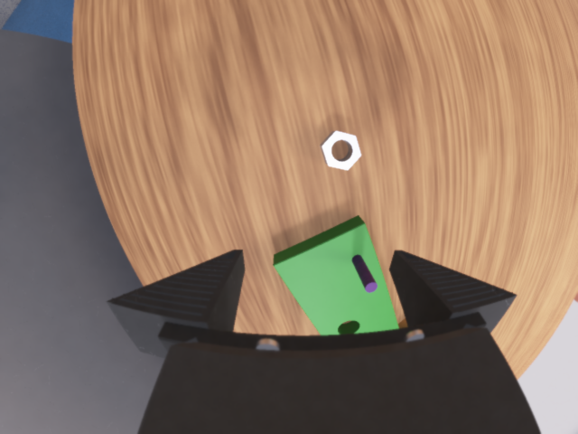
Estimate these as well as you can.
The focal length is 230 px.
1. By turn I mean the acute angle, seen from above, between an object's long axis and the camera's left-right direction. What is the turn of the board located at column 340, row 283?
63 deg
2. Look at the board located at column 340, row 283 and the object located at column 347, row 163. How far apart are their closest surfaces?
3.3 cm
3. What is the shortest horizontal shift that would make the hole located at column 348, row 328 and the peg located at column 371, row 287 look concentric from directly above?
6.6 cm
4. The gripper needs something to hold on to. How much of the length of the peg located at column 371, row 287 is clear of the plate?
2.9 cm
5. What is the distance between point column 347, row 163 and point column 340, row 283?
7.7 cm
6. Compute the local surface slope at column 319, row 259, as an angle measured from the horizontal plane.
0 deg
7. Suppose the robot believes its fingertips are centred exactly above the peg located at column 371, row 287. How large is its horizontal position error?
3.8 cm
